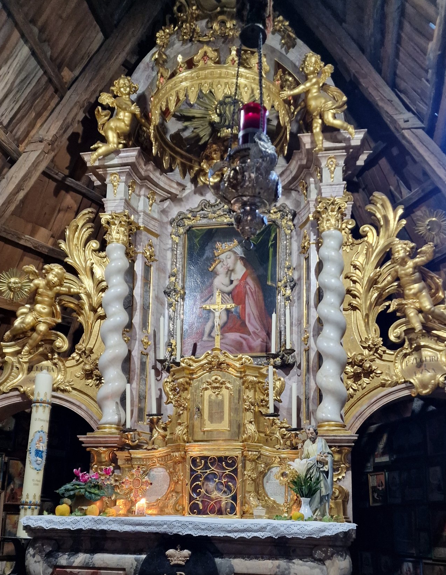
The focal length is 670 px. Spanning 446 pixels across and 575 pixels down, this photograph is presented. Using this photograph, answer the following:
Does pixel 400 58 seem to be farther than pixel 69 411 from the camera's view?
No

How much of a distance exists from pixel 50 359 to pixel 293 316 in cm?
267

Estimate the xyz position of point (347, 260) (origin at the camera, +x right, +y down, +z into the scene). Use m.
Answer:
(1.31, -0.29, 7.14)

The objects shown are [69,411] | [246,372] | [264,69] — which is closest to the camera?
[246,372]

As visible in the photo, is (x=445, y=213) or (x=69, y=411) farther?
(x=69, y=411)

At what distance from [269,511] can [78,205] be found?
4.61 metres

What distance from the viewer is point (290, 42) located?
25.6 feet

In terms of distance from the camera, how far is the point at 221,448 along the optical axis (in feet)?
19.8

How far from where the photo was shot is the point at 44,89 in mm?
7636

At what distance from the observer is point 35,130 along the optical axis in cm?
777

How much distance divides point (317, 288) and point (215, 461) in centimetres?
213

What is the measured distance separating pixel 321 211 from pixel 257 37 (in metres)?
2.31

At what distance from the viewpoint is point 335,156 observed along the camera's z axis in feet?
23.7

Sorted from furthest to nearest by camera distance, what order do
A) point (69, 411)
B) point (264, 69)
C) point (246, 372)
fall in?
point (69, 411) → point (264, 69) → point (246, 372)

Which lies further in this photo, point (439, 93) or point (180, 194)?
point (180, 194)

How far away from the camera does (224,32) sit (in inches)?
305

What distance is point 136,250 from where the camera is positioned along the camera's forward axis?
7.56 metres

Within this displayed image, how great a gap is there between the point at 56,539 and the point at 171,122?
487 centimetres

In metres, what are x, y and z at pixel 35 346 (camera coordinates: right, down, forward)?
(-2.03, 0.64, 7.31)

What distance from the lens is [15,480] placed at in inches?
328

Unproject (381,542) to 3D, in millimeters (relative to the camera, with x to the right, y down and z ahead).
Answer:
(1903, 3072, 8081)

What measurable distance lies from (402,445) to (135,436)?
11.3 feet

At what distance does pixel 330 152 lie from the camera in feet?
23.7
